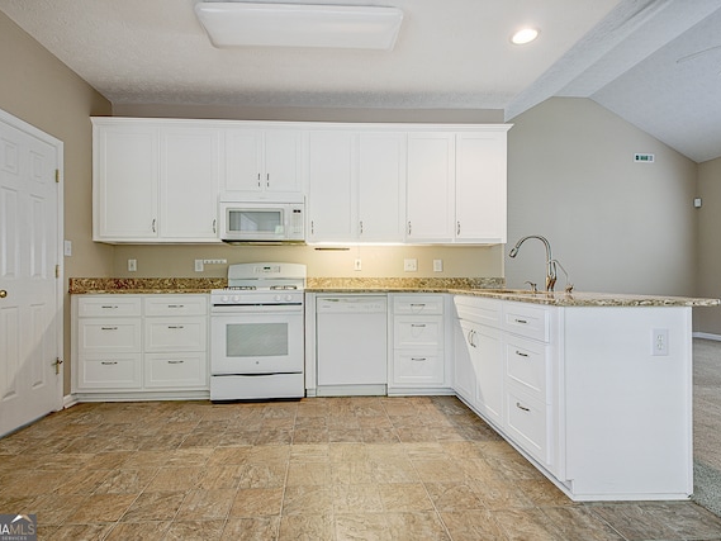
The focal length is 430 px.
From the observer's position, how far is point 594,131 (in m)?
6.85

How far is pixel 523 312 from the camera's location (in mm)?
2300

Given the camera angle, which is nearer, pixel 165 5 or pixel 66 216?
pixel 165 5

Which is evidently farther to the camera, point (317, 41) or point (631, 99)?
point (631, 99)

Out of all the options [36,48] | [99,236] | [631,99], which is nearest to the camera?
[36,48]

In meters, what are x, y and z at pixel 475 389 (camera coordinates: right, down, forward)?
(0.82, 0.85, 3.10)

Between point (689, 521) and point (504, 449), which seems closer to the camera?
point (689, 521)

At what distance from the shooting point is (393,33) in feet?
9.25

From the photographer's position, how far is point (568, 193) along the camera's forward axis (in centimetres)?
680

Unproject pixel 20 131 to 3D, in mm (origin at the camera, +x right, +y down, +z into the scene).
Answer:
(-2268, -930, 2905)

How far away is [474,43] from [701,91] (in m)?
4.44

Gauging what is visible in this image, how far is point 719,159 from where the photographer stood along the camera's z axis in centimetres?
671

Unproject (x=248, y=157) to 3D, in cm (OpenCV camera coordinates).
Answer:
(-100, -101, 391)

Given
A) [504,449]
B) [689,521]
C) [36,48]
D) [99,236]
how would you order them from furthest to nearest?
[99,236]
[36,48]
[504,449]
[689,521]

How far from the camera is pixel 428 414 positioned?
127 inches

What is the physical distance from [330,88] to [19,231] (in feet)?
8.54

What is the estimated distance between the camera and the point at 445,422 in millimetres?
3052

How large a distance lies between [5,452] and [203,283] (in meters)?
1.98

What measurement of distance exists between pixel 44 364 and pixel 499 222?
12.8 feet

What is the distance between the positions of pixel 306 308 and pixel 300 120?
6.13 ft

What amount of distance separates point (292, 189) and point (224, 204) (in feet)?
1.99

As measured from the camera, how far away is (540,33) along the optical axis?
2.96 meters

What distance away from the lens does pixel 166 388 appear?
3.62 metres
